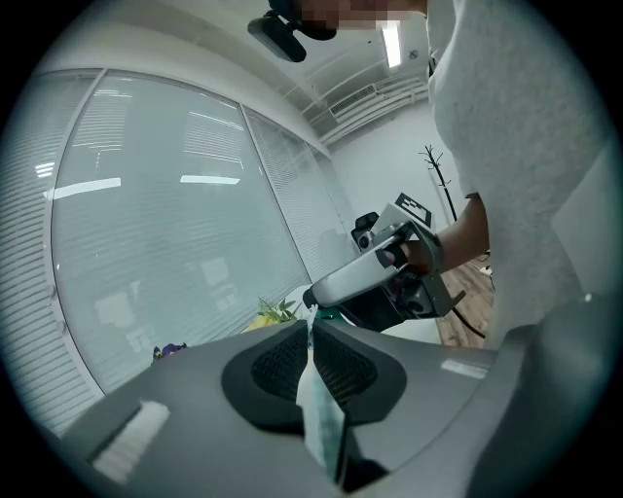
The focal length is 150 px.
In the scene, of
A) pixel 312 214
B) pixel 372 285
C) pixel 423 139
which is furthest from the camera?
pixel 423 139

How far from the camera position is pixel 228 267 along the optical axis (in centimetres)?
55.8

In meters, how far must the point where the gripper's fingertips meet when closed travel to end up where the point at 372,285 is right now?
0.05

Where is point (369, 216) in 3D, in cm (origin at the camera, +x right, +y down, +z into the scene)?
(74.8, -39.6, 179.4)

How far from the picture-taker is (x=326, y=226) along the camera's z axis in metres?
1.44

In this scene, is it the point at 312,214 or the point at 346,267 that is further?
the point at 312,214

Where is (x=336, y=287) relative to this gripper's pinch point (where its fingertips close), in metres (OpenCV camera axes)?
(0.014, -0.018, 0.013)

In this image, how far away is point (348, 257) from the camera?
1.69 m

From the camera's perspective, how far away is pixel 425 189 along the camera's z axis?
2.21 metres

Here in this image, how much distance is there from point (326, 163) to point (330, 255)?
5.835 ft

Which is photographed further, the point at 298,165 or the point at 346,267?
the point at 298,165

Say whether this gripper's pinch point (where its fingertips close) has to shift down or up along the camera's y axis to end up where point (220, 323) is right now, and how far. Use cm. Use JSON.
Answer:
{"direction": "down", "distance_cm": 23.2}

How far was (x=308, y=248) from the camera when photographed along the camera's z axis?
104.5cm

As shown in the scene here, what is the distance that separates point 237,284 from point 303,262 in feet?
1.55

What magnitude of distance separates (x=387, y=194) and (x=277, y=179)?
2339 millimetres

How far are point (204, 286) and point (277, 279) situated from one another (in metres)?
0.36

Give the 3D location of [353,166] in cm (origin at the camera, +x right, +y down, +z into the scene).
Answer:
(85.3, -161.5, 266.9)

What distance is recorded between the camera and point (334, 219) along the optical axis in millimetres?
1681

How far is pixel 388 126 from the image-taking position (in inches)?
86.95

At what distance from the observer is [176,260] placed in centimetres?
40.0

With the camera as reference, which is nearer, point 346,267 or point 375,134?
point 346,267

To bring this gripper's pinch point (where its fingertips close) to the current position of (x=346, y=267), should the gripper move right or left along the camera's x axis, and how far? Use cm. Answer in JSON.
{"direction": "right", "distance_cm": 2.3}

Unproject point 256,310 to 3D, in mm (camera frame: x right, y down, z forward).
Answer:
(-243, 283, 599)

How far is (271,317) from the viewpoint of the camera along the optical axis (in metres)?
0.30

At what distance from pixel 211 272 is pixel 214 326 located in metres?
0.20

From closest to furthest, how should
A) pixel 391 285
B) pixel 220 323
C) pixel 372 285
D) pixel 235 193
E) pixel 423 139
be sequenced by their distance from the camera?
1. pixel 372 285
2. pixel 391 285
3. pixel 220 323
4. pixel 235 193
5. pixel 423 139

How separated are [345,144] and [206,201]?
10.123ft
